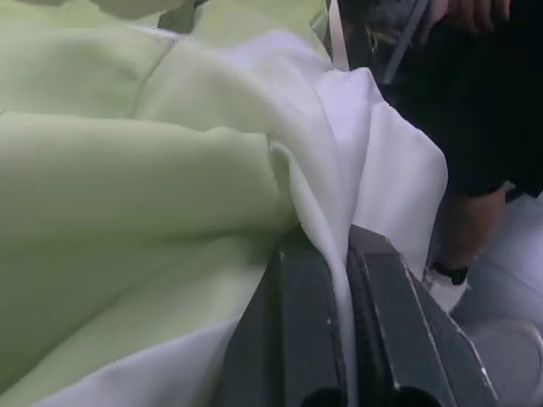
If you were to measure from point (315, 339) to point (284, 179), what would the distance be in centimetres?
3.0

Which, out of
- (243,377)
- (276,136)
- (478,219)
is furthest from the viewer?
(478,219)

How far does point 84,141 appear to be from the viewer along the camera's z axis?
0.084 m

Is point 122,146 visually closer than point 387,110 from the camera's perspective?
Yes

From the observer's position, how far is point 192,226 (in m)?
0.086

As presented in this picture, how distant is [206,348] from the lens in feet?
0.239

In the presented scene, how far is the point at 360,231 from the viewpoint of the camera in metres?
0.086

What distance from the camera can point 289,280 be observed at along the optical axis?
0.072m

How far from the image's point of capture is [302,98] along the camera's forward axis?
95mm

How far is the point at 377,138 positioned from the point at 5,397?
0.099 m

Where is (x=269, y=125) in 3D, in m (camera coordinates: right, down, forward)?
(0.000, -0.014, 0.089)

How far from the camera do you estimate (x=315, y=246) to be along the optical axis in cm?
7.9

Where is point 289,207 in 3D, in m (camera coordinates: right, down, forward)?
(0.003, 0.001, 0.084)

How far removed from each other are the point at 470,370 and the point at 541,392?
10.73 inches

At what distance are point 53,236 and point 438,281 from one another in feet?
3.310

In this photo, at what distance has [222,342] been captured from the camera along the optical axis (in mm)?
74

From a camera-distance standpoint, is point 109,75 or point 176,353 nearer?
point 176,353

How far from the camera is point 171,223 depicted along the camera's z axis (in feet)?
0.279

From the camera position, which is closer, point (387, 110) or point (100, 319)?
point (100, 319)

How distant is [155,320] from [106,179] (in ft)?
0.084

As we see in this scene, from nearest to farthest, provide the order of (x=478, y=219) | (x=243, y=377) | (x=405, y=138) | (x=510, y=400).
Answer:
(x=243, y=377)
(x=405, y=138)
(x=510, y=400)
(x=478, y=219)

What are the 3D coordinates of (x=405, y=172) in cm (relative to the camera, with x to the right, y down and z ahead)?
(3.5, -0.8, 12.7)
